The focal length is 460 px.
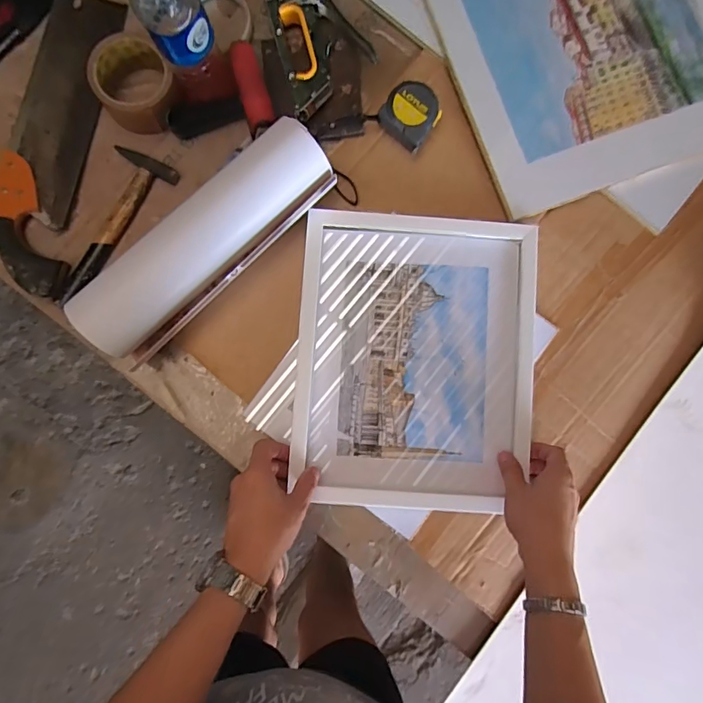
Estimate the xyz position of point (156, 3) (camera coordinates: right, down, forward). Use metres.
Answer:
(-0.175, -0.313, 0.414)

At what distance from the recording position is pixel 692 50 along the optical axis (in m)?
0.56

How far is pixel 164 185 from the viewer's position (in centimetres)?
55.9

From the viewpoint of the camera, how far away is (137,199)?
548mm

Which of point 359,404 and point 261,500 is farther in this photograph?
point 359,404

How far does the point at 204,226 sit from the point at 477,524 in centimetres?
45.6

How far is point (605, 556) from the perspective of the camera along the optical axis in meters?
0.54

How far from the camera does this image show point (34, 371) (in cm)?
129.2

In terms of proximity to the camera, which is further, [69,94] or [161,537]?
[161,537]

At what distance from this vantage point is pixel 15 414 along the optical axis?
1270 millimetres

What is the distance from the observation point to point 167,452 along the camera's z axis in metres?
1.28

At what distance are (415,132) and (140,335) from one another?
0.39m

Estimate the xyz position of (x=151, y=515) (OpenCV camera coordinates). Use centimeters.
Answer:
(-54.9, 45.0, 126.7)

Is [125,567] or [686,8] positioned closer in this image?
[686,8]

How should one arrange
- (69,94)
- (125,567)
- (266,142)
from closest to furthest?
1. (266,142)
2. (69,94)
3. (125,567)

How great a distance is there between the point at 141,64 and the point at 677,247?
687 millimetres

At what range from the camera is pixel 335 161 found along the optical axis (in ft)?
1.84

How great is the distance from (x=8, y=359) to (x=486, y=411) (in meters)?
1.36

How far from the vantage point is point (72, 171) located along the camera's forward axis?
0.55m

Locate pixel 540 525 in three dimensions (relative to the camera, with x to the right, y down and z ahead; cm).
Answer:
(17.4, 16.0, 42.3)

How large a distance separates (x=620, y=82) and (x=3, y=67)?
0.74 meters

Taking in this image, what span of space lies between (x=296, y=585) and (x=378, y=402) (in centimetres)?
96.1

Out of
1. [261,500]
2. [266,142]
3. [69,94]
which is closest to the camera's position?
[261,500]
